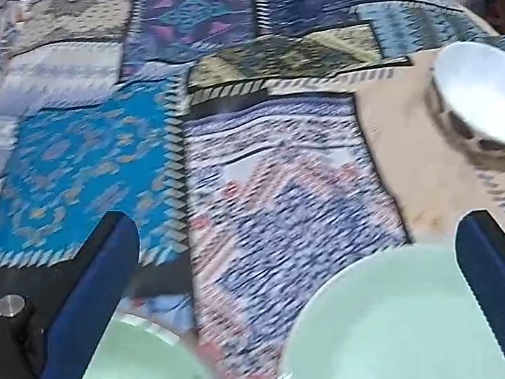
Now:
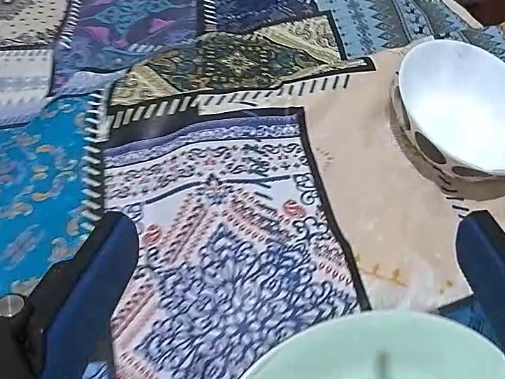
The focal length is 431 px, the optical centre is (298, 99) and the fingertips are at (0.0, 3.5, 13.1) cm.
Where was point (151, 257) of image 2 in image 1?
[229, 207]
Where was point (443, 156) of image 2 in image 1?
[471, 132]
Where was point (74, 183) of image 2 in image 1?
[157, 148]
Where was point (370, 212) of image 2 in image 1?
[412, 174]
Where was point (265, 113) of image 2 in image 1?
[324, 95]
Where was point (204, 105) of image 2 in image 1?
[272, 87]
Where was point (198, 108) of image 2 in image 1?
[268, 90]
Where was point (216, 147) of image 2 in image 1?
[284, 120]
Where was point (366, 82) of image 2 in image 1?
[406, 74]
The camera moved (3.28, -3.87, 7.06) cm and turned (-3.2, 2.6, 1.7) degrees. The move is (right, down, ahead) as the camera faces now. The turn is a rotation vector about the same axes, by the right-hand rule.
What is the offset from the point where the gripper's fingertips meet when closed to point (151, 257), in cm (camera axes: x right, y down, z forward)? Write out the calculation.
Match in image 1: (229, 207)
Lens distortion: too large to triangulate
Depth ≈ 27.5 cm
Right of the camera ≈ -10.3 cm
Down from the camera ≈ 11.1 cm
From the fingertips = (right, down, depth) − fingertips = (-10.3, 11.1, 27.5) − (0.0, 3.5, 13.1) = (-10.3, 7.6, 14.4) cm
Between the fingers? no
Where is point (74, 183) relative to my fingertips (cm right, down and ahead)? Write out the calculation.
Match in image 1: (157, 148)
Lens distortion: too large to triangulate
Depth ≈ 30.4 cm
Right of the camera ≈ -17.8 cm
Down from the camera ≈ 6.7 cm
From the fingertips = (right, down, depth) − fingertips = (-17.8, 6.7, 30.4) − (0.0, 3.5, 13.1) = (-17.8, 3.2, 17.3) cm
Between the fingers? no
